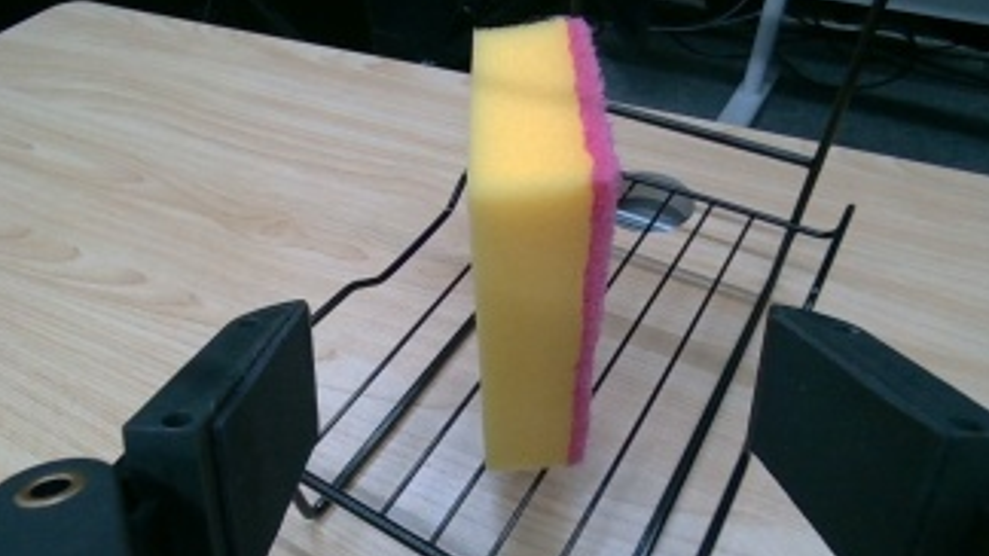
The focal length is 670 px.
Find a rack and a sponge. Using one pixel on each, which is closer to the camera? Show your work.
Rack: at (578, 542), depth ≈ 22.6 cm
Sponge: at (541, 160), depth ≈ 13.1 cm
Compare the depths: 13.1 < 22.6
Closer: sponge
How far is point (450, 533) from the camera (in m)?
0.23
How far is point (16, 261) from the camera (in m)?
0.35
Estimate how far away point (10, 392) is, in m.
0.29
